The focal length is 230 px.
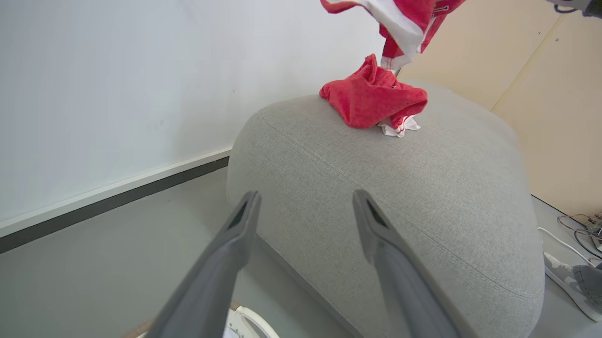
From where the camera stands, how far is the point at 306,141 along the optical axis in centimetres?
38.3

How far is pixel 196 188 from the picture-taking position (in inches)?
26.41

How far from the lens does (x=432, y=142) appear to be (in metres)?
0.428

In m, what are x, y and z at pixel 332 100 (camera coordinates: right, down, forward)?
(0.061, -0.157, 0.455)

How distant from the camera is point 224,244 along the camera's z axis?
7.6 centimetres

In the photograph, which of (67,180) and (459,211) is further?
(67,180)

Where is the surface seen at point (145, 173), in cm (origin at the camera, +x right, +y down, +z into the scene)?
(-39.1, -1.3, 56.6)

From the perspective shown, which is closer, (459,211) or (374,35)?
(459,211)

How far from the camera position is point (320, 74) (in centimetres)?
89.6

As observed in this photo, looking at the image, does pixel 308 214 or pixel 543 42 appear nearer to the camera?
pixel 308 214

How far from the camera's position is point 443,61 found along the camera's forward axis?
105.8 cm

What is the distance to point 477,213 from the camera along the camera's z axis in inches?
12.73

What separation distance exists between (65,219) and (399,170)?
675mm

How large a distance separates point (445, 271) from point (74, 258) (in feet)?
2.155

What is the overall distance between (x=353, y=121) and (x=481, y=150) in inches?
11.47

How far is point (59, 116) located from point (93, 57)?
0.387 ft

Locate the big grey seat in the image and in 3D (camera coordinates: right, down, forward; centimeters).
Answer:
[400,187], at (14.5, 1.3, 33.7)

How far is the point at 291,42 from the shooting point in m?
0.688
